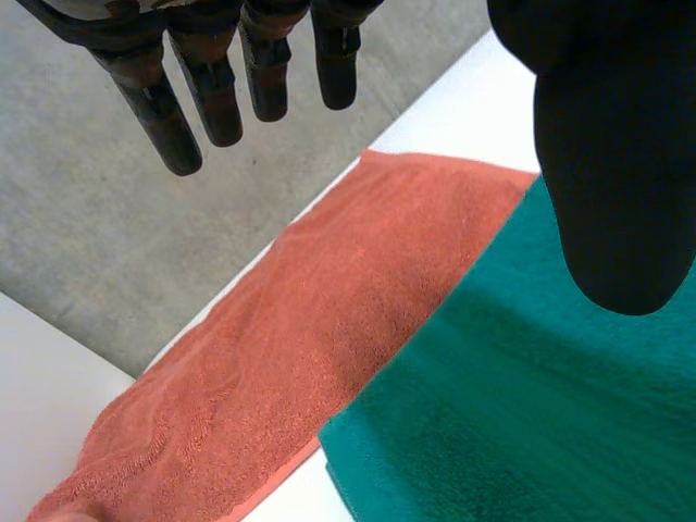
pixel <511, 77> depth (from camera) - 44.6 cm
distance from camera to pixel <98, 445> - 35.6 cm
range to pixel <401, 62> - 63.6 cm
